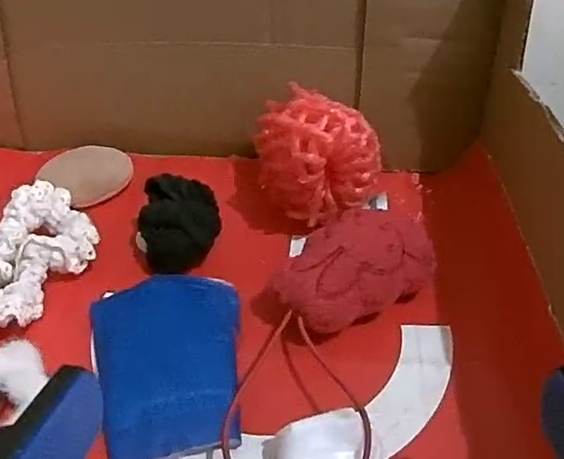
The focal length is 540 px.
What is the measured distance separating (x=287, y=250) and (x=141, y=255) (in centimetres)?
6.6

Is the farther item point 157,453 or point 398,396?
point 398,396

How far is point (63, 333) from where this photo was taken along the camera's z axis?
19.1 centimetres

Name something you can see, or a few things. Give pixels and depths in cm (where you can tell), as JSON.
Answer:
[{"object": "black knitted ball", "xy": [179, 223], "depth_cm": 21.1}, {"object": "folded blue cloth", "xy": [166, 380], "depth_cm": 16.4}, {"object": "dark red knitted pouch", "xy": [353, 275], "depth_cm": 18.7}, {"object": "open cardboard box", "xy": [179, 31], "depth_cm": 26.4}, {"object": "coral mesh pouf", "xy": [314, 162]}]

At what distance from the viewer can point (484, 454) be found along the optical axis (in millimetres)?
149

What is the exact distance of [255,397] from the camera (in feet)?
0.57

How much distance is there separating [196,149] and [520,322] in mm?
201

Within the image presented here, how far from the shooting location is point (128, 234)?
0.797 ft

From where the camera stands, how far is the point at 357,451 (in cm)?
13.5

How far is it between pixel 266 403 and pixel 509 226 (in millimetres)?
125

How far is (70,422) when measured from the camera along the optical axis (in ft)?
0.31

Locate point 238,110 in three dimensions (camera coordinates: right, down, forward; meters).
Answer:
(-0.024, -0.065, 0.286)

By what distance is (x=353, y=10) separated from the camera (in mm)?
247

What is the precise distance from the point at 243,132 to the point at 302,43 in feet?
0.20

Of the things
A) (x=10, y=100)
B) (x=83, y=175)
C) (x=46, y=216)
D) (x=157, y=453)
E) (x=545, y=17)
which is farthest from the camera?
(x=545, y=17)

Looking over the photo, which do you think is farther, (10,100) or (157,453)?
(10,100)

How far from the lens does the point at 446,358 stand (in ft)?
0.61

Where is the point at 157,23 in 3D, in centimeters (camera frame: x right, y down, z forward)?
(-6.7, -10.8, 26.2)
